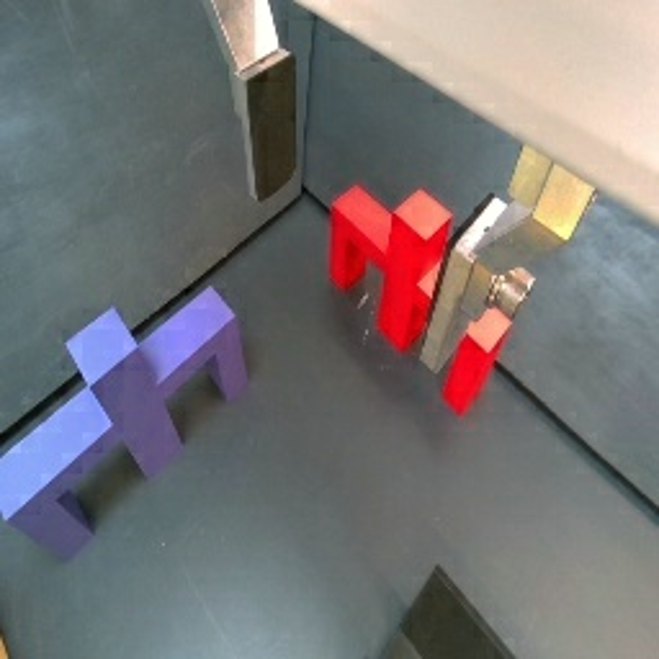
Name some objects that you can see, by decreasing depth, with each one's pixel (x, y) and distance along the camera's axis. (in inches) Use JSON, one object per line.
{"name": "red block", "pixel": [408, 245], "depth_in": 11.3}
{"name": "purple block", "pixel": [204, 333], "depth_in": 10.9}
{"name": "red block", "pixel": [482, 343], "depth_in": 10.8}
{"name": "purple block", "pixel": [37, 474], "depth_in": 9.0}
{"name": "purple block", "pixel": [109, 359], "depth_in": 8.9}

